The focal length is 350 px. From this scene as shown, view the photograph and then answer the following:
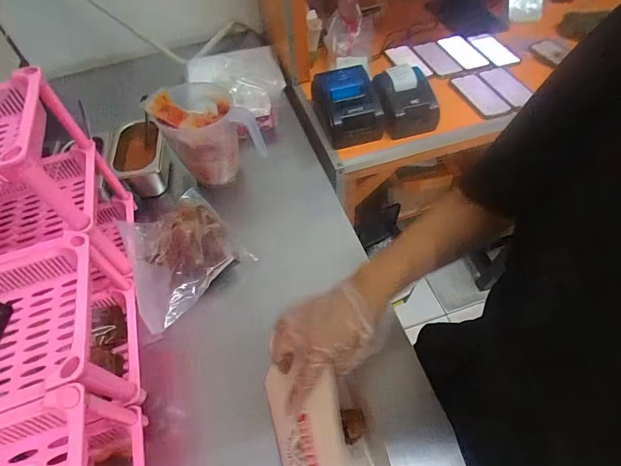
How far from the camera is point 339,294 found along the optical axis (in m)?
0.433

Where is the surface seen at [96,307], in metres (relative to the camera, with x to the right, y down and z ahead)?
(-0.366, 0.125, 0.593)

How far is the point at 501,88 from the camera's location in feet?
3.142

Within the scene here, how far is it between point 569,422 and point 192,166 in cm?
67.2

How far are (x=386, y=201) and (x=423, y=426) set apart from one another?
761 mm

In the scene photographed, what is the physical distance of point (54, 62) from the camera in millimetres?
1116

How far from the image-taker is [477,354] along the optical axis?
449mm

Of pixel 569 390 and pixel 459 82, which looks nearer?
pixel 569 390

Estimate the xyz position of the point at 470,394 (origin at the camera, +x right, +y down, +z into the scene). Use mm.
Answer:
(192, 193, 445)

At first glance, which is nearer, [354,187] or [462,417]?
[462,417]

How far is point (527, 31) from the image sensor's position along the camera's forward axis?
1117 millimetres

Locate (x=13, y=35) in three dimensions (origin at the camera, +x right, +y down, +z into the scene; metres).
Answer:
(-0.921, -0.615, 1.024)

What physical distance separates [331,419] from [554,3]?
4.481 feet

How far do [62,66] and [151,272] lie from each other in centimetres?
100.4

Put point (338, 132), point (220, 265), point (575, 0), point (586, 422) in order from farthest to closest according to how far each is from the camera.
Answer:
point (575, 0) → point (338, 132) → point (220, 265) → point (586, 422)

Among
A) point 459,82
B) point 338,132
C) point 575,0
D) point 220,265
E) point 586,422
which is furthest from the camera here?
point 575,0

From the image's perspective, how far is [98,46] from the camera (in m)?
1.042

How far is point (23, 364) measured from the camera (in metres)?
0.431

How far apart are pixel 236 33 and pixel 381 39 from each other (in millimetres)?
510

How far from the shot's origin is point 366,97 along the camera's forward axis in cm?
79.2

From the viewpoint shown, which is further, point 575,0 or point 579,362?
point 575,0

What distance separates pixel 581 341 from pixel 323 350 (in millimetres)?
287

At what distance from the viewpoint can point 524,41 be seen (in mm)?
1131
